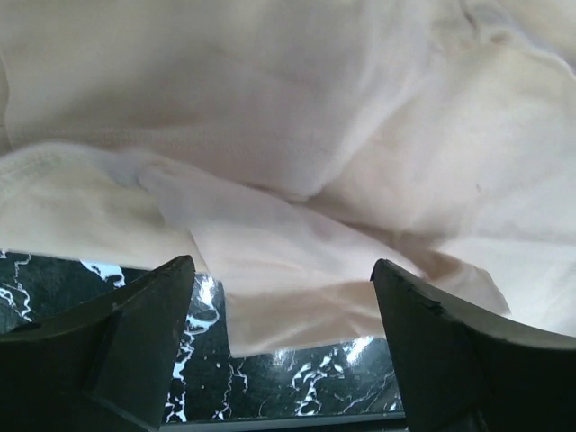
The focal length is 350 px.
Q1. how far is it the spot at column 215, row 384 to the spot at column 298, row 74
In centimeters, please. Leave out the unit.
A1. 25.1

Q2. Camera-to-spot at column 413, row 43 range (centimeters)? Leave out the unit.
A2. 17.0

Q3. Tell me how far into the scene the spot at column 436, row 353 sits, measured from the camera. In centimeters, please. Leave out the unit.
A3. 8.4

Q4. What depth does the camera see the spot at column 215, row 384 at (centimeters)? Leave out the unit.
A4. 29.1

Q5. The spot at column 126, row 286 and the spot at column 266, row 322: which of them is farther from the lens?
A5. spot at column 266, row 322

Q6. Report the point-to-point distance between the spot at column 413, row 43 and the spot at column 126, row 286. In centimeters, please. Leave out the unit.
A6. 16.6

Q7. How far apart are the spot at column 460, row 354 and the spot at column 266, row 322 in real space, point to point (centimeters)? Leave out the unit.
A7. 18.1

